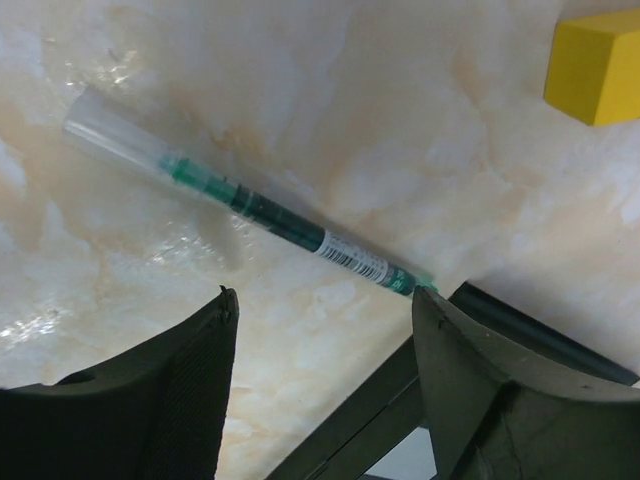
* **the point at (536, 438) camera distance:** 6.2 cm
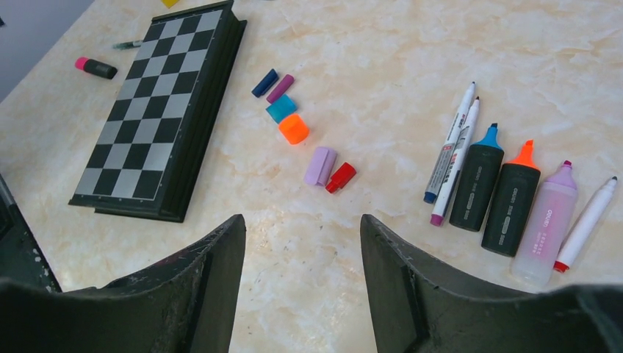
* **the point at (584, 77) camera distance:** 28.2 cm
